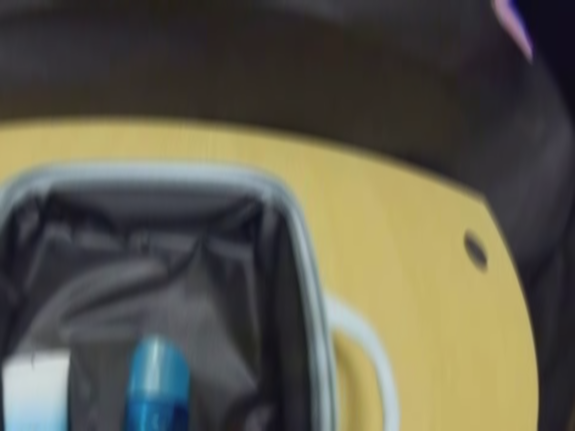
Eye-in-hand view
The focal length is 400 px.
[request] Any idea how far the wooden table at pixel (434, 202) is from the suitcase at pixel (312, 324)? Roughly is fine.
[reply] 35 cm
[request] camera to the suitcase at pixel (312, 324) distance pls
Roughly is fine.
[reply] 22 cm
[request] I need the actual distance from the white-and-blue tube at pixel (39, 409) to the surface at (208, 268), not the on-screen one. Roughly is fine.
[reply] 17 cm
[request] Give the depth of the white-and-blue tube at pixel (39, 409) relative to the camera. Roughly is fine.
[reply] 18 cm
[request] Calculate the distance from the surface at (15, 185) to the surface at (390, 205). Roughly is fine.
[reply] 39 cm
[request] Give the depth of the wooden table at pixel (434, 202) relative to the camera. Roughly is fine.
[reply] 51 cm
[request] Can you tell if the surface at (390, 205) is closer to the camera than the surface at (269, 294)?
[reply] no
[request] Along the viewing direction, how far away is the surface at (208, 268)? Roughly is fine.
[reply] 30 cm
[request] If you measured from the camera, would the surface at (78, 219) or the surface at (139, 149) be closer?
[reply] the surface at (78, 219)
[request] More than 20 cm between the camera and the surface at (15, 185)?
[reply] yes
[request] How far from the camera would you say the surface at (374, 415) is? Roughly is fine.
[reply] 27 cm
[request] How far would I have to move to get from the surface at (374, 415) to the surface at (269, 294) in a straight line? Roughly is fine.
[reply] 14 cm
